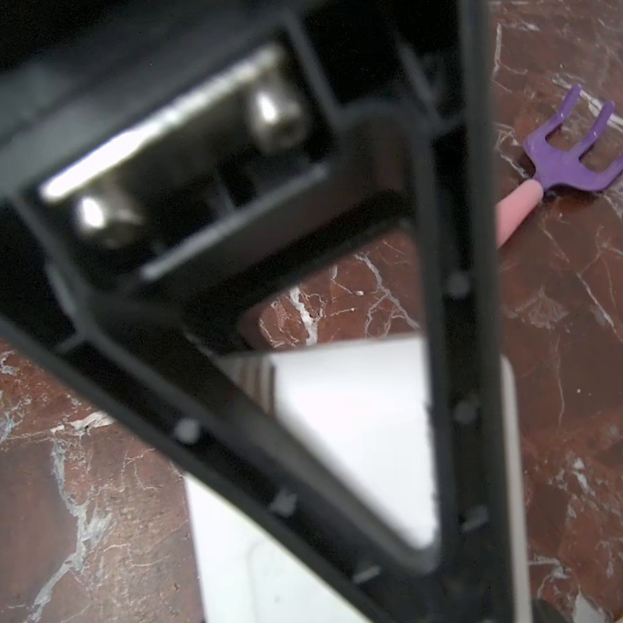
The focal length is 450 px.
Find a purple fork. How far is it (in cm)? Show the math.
Position in the image: (559, 168)
Opposite edges: (525, 139), (581, 190)
Span in pixels = √((581 − 525)² + (190 − 139)²) = 76 px
True span ≈ 5.9 cm
Distance = focal length × true span ÷ span in pixels = 450 × 5.9 ÷ 76 = 34.9 cm
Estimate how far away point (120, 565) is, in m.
0.22
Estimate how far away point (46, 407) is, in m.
0.26
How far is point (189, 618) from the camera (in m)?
0.21
